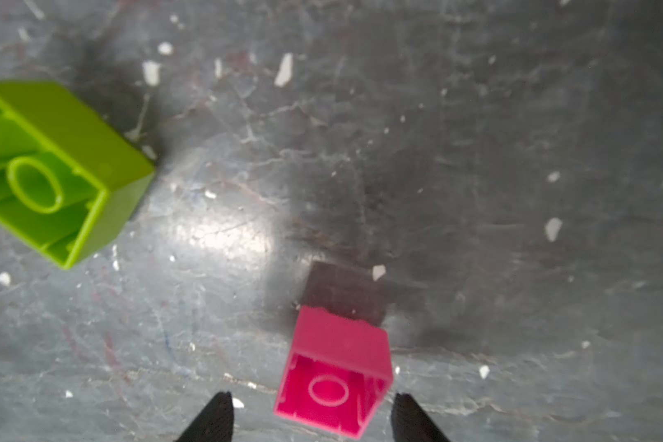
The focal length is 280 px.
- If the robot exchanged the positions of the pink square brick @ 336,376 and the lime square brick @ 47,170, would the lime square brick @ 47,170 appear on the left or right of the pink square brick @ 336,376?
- right
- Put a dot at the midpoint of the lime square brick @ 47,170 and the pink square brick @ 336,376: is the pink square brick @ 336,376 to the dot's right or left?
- right
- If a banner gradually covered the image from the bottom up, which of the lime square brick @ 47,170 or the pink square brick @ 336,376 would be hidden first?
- the pink square brick
